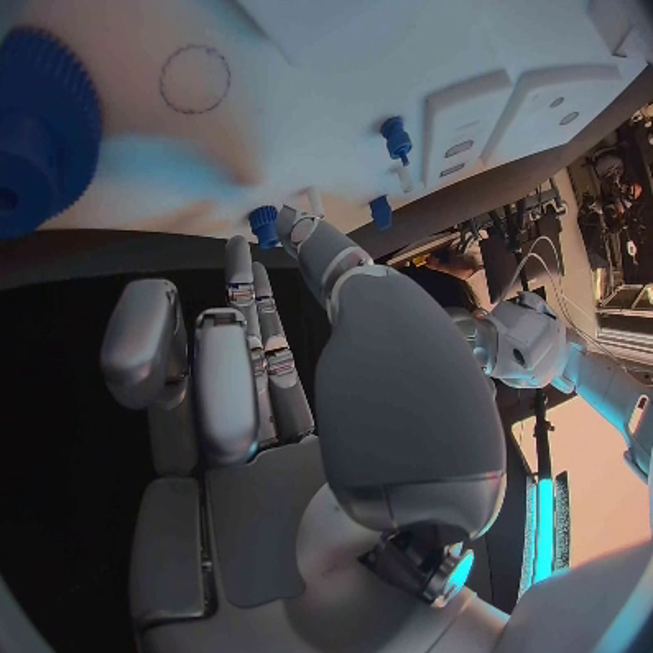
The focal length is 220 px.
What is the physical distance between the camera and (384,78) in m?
0.068

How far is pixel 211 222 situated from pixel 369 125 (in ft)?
0.372

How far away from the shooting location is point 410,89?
3.01 inches

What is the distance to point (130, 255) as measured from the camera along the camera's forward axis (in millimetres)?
130

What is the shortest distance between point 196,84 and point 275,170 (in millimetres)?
65

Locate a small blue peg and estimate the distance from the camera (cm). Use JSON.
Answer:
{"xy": [265, 224], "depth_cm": 14.5}

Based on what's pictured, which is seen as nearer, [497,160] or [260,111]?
[260,111]

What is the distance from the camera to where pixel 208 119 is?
0.199ft

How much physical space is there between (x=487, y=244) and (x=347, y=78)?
1.518 meters

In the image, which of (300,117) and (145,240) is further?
(145,240)

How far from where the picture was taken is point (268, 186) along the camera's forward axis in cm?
12.2

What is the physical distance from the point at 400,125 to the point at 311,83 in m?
0.058

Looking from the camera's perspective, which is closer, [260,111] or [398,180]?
[260,111]

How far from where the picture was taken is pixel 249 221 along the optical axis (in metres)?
0.157

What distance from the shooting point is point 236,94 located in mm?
57

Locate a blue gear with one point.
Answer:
(20, 134)

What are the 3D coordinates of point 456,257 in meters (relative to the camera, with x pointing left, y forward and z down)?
(-1.014, 1.528, -0.418)

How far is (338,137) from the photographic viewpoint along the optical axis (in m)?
0.101

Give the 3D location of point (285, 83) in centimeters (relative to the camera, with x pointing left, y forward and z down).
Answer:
(1.4, 6.0, -7.0)
